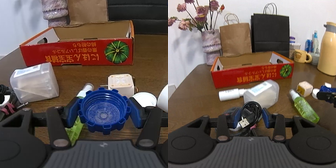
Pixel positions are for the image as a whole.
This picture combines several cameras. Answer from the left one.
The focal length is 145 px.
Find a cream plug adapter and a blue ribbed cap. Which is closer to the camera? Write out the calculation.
Cream plug adapter: pixel (120, 85), depth ≈ 23.6 cm
Blue ribbed cap: pixel (103, 112), depth ≈ 13.1 cm
Depths: 13.1 < 23.6
Answer: blue ribbed cap
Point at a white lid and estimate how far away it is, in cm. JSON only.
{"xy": [144, 99], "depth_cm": 22.2}
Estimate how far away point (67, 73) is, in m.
0.351
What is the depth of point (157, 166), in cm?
4.1
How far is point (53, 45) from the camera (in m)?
0.358
